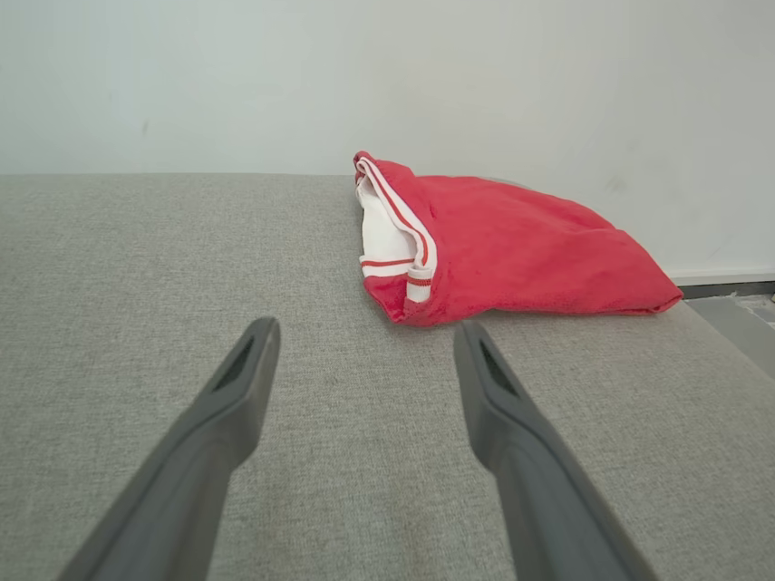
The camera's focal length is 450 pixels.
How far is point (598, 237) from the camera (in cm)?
30.5
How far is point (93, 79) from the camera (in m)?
0.53
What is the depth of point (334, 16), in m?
0.54
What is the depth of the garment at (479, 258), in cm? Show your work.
Actual span ≈ 21.4 cm
Edges: (362, 233), (675, 302)
Span in the image = √((675 − 362)² + (302 − 233)²) = 321 px
Distance from the camera = focal length × actual span / span in the image = 450 × 21.4 / 321 = 30.0 cm
